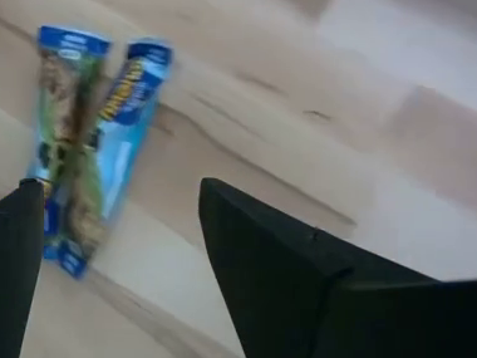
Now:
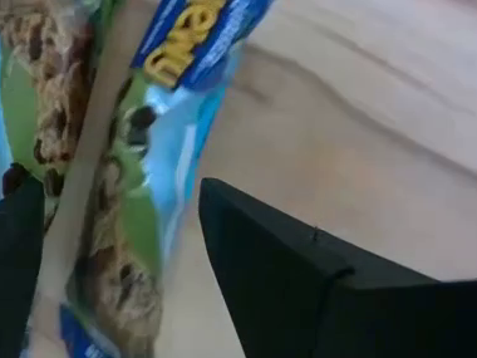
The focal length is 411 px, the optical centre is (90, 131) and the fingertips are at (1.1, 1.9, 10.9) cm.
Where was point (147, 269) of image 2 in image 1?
[95, 205]
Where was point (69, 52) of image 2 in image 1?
[70, 88]
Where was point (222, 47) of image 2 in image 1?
[134, 104]
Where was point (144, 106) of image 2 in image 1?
[97, 128]
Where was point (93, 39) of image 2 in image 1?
[83, 84]
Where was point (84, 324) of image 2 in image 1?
[66, 241]
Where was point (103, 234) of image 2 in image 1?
[75, 187]
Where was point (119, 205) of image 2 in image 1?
[83, 174]
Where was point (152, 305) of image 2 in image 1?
[99, 224]
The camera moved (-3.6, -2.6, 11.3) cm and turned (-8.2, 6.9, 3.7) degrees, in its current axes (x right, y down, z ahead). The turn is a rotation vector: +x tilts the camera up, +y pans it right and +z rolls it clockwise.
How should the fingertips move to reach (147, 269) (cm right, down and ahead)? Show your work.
Match in image 1: (95, 205)
Lens distortion: small
Without the rotation = (95, 205) rotated by (8.2, -6.9, -3.7) degrees = (48, 147)
Parallax in y = 147 − 269 = -122 px
Pixels from centre = 147 − 131 = 16 px
Depth = (focal length × move down − pixels from centre × move ahead) / parallax = (411 × (-2.6) − 16 × 11.3) / (-122) = (-1068.6 − 180.8) / (-122) = -1249.4 / (-122) = 10.2 cm
Right of the camera = (x − centre x) × depth / focal length = (147 − 90) × 10.2 / 411 = 1.4 cm
Down from the camera = (y − centre y) × depth / focal length = (269 − 131) × 10.2 / 411 = 3.4 cm
Offset = (right, down, depth) − fingertips = (1.4, 3.4, 10.2) − (1.1, 1.9, 10.9) = (0.3, 1.5, -0.7) cm
Between the fingers? maybe
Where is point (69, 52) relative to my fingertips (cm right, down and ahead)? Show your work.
Match in image 1: (70, 88)
Lens distortion: small
Without the rotation = (70, 88) rotated by (8.2, -6.9, -3.7) degrees = (14, 29)
Parallax in x = 14 − 69 = -55 px
Pixels from centre = 14 − 90 = -76 px
Depth = (focal length × move right − pixels from centre × move ahead) / parallax = (411 × (-3.6) − (-76) × 11.3) / (-55) = (-1479.6 − (-858.8)) / (-55) = -620.8 / (-55) = 11.3 cm
Right of the camera = (x − centre x) × depth / focal length = (69 − 90) × 11.3 / 411 = -0.6 cm
Down from the camera = (y − centre y) × depth / focal length = (52 − 131) × 11.3 / 411 = -2.2 cm
Offset = (right, down, depth) − fingertips = (-0.6, -2.2, 11.3) − (1.1, 1.9, 10.9) = (-1.7, -4.1, 0.4) cm
Between the fingers? no
